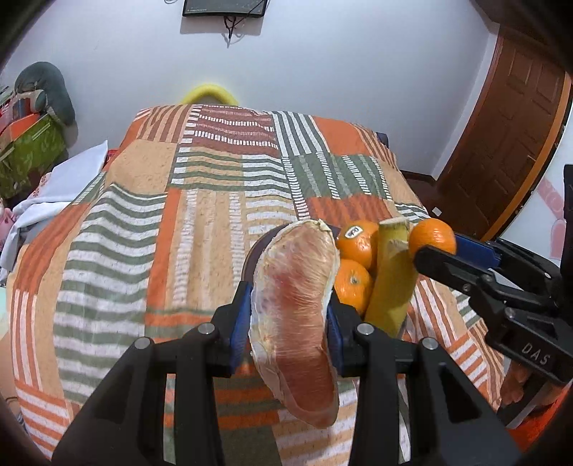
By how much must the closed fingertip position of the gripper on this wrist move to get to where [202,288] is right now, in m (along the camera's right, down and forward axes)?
(-0.086, 0.023, 0.074)

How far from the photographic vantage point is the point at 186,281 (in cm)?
20.0

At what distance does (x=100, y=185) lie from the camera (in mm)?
242

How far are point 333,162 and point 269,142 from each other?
0.451ft

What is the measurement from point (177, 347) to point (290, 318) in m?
0.05

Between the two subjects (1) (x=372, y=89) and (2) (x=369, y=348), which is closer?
(2) (x=369, y=348)

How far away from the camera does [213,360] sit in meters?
0.06

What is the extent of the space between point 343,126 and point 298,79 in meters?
0.79

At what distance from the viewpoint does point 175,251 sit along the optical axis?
0.22 meters

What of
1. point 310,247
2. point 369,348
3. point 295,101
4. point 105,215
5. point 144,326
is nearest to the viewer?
point 369,348

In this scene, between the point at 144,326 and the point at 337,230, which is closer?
the point at 144,326

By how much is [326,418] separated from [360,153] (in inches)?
19.12

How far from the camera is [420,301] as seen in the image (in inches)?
10.02

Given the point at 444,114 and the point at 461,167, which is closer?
the point at 444,114

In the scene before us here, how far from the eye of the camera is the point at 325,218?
324 millimetres

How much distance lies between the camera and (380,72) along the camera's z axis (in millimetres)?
1045

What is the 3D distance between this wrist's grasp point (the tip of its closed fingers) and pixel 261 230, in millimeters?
161

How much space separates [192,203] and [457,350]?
0.44m

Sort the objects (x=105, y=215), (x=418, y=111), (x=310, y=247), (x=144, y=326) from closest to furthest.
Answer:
(x=310, y=247), (x=144, y=326), (x=105, y=215), (x=418, y=111)

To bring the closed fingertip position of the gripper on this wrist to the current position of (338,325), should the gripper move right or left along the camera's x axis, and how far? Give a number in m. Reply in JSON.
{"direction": "right", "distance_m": 0.021}

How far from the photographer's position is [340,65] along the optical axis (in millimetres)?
988

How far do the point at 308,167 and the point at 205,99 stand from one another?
955 millimetres

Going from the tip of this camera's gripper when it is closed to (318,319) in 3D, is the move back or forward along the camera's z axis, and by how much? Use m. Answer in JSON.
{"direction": "back", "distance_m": 0.037}

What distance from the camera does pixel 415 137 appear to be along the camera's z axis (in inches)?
59.25

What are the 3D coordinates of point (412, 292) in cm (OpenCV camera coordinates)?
(11.0, 5.4, 16.7)

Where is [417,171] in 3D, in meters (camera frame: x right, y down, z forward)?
(1.272, -0.587, 1.827)

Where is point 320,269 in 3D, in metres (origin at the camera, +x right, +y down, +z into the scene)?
(0.015, 0.017, 0.099)
